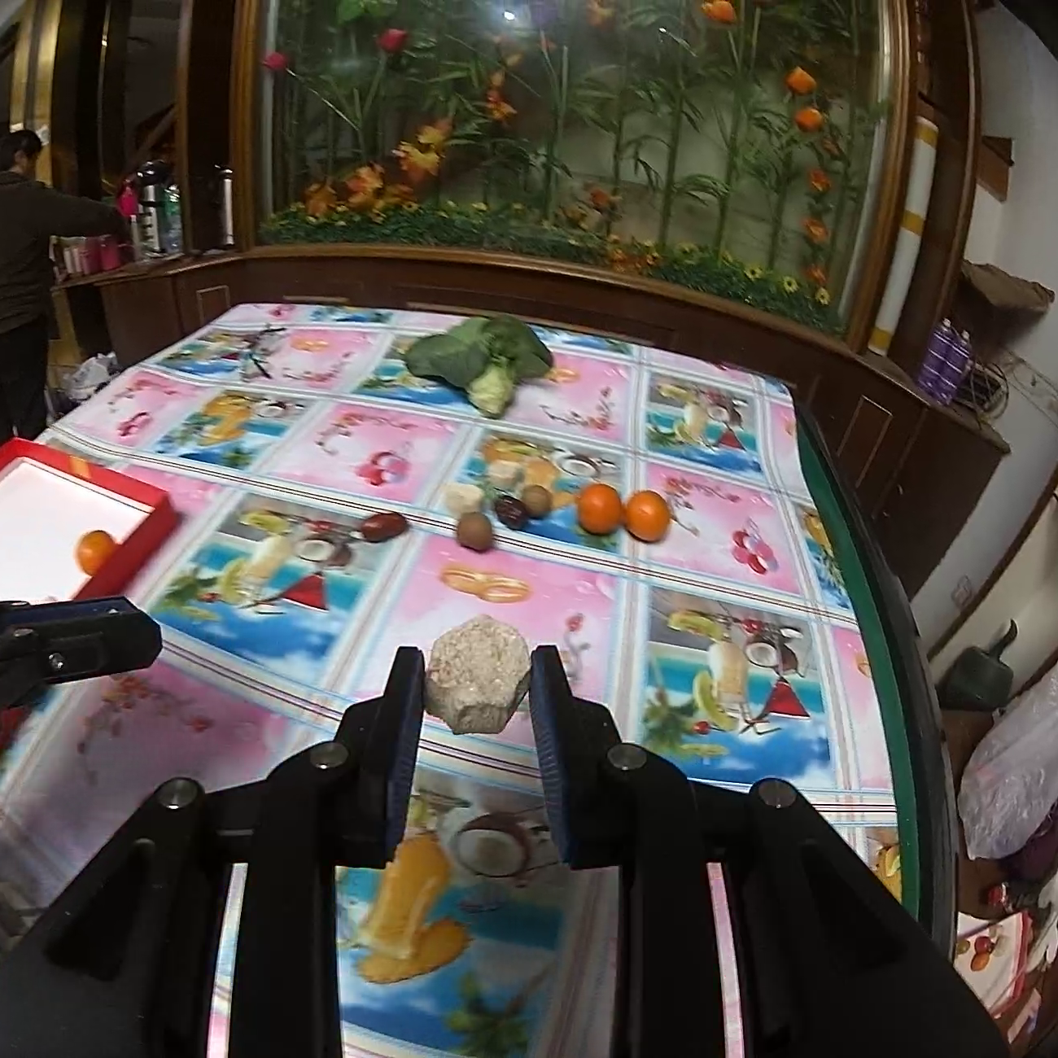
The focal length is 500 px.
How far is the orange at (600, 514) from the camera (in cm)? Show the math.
Actual size ~ 3.3 cm
Opposite edges: (600, 483), (600, 535)
Size in pixels = 535 - 483 = 52 px
Distance = focal length * actual size / size in pixels = 500 * 3.3 / 52 = 31.7 cm
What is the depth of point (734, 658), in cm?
25.1
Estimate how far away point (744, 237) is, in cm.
94.0
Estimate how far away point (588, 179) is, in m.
0.963
